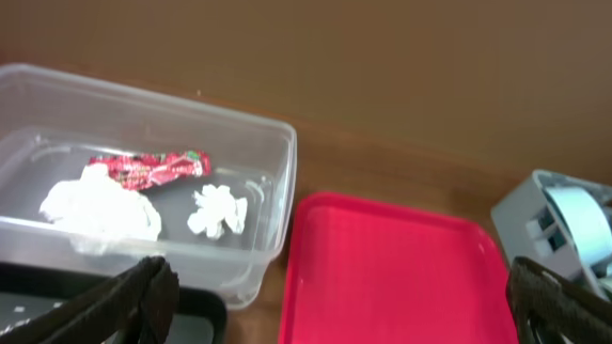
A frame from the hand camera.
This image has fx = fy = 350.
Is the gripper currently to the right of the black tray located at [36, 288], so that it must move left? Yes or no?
Yes.
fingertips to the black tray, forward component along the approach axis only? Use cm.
14.9 centimetres.
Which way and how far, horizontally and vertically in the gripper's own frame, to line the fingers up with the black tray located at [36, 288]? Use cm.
27.1 centimetres to the left and 17.0 centimetres down.
